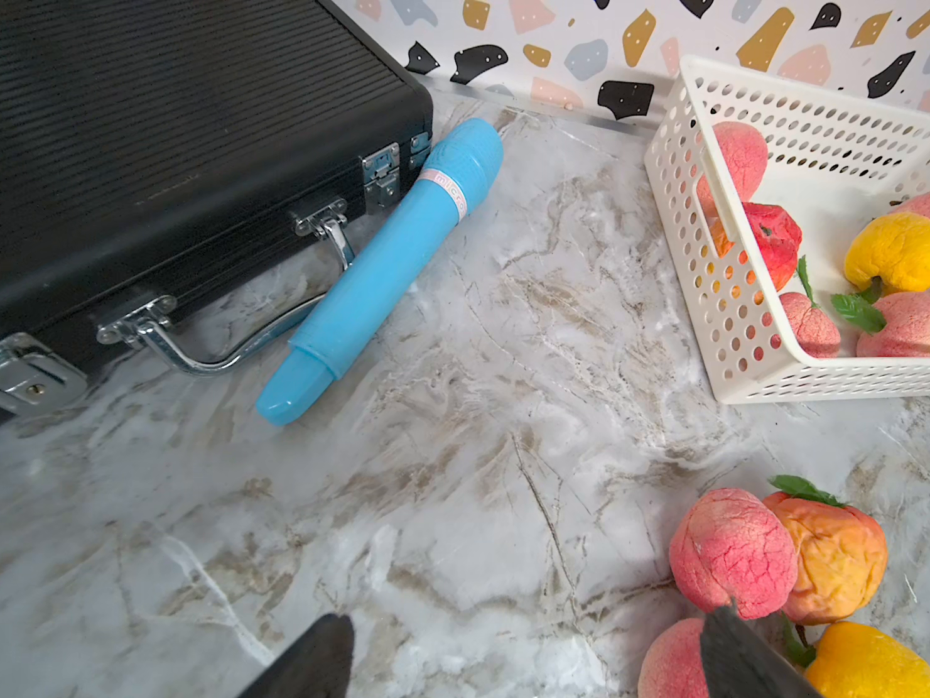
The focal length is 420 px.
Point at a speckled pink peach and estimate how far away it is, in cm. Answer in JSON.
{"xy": [733, 556], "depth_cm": 21.2}
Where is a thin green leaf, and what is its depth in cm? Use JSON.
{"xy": [792, 485], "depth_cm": 26.4}
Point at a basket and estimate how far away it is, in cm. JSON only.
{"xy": [858, 155], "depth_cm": 43.3}
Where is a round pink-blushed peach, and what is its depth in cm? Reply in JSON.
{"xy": [674, 697], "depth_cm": 19.3}
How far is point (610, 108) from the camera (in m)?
0.429
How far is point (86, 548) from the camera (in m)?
0.190
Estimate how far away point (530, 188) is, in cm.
34.4
